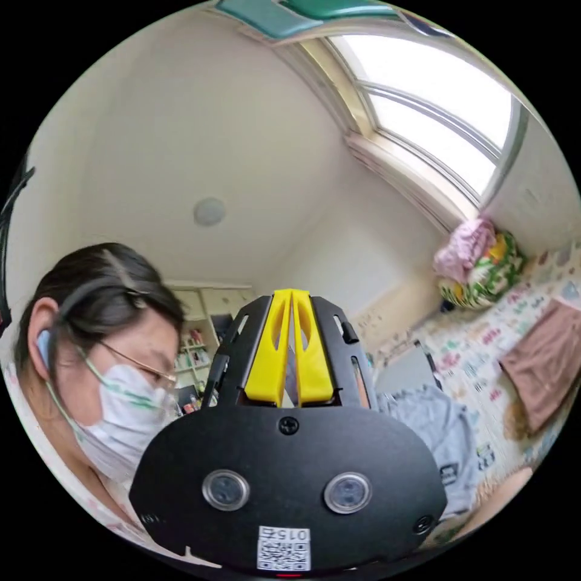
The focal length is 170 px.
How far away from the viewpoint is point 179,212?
1767mm

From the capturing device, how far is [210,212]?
200.4 centimetres

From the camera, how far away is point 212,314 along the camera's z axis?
9.287 ft

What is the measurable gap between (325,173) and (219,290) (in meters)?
2.824

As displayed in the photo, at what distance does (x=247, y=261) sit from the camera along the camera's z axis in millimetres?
3201

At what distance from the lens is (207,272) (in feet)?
9.621

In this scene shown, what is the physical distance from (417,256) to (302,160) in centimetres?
201.4

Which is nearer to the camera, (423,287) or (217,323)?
(423,287)

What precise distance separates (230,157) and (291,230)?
1676 mm

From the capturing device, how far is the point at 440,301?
5.685 ft

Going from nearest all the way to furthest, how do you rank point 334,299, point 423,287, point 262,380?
1. point 262,380
2. point 423,287
3. point 334,299

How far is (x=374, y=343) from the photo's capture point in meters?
2.282

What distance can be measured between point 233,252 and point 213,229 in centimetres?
63.0

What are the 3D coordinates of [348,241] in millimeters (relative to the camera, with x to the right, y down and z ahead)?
(895, -847, 2578)

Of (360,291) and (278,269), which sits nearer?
(360,291)

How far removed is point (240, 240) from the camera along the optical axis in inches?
105.47

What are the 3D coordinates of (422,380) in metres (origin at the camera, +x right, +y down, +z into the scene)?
(0.738, 0.486, 0.726)

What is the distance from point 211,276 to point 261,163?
2.197m

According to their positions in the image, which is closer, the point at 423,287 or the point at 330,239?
the point at 423,287

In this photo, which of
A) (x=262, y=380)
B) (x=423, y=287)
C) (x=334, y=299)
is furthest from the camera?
(x=334, y=299)

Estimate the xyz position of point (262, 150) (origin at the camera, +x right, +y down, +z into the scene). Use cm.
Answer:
(-34.4, -168.8, 158.2)

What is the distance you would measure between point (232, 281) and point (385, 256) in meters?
2.926

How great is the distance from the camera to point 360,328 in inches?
96.99
